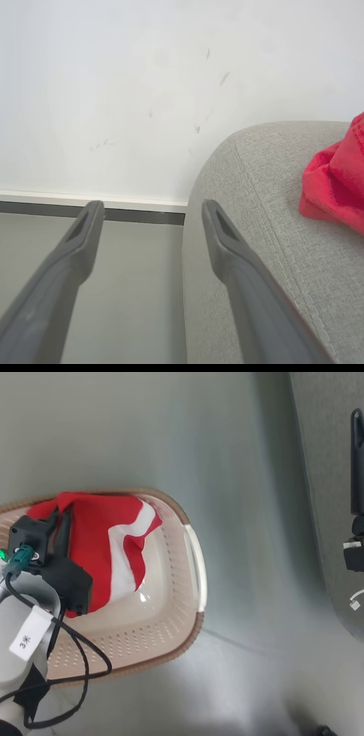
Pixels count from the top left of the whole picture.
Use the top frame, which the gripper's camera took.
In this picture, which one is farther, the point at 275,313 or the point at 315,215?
the point at 315,215

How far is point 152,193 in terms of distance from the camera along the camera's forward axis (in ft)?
1.786

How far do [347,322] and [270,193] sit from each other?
10.7 cm

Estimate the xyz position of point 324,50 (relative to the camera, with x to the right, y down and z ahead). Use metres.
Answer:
(0.219, -0.201, 0.399)

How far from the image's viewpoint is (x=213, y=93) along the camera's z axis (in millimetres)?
431

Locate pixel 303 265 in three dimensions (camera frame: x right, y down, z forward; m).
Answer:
(0.074, 0.051, 0.151)

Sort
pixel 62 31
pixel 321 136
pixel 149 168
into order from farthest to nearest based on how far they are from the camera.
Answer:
pixel 149 168 > pixel 62 31 > pixel 321 136

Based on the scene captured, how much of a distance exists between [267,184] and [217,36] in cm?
27.8

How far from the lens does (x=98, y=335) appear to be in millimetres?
381

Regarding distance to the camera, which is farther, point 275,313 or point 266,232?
point 266,232

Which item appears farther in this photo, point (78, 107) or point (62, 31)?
point (78, 107)

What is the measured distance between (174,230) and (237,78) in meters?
0.347

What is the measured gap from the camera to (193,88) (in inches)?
16.74

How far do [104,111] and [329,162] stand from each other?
37.9cm

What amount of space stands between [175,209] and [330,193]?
0.413 meters

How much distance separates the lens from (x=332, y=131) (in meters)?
0.277

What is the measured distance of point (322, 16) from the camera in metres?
0.375

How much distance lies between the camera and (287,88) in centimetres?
42.9

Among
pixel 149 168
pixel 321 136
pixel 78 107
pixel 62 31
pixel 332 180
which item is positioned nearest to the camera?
pixel 332 180

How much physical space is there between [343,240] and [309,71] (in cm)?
35.3

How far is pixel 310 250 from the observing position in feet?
0.514

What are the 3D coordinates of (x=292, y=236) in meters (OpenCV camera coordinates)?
(0.075, 0.037, 0.169)

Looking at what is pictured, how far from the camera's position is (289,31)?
1.261 feet
